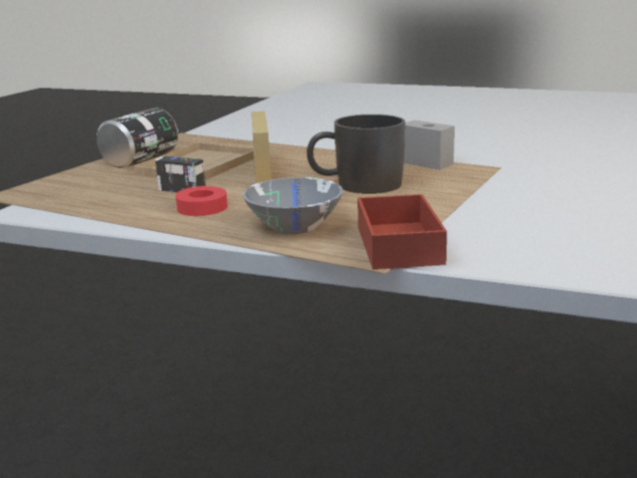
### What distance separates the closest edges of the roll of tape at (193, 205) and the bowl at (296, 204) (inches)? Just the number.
2

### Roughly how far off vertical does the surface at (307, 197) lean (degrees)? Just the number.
38

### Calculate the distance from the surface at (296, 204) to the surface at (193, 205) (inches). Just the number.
5

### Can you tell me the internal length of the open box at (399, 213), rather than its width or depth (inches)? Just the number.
5

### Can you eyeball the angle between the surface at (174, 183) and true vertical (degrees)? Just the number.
0

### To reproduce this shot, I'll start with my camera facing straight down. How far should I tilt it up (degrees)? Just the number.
69

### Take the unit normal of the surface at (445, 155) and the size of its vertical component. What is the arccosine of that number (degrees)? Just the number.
90

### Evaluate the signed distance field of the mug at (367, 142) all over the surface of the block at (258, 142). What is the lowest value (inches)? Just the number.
2

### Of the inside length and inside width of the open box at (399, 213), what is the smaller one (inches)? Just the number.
3

